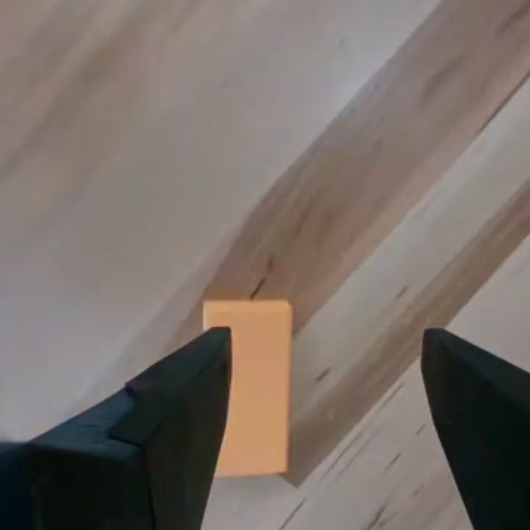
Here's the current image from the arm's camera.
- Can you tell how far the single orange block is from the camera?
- Approx. 0.163 m.
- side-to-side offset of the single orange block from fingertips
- 0.025 m left.
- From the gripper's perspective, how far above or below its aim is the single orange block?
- 0.038 m down.
